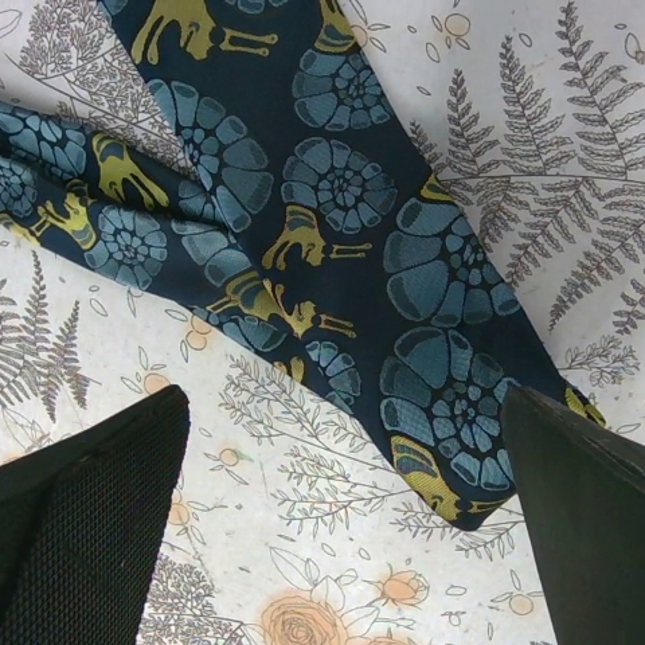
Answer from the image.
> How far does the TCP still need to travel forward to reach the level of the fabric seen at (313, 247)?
0.059 meters
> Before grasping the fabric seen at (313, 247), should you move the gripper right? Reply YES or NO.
NO
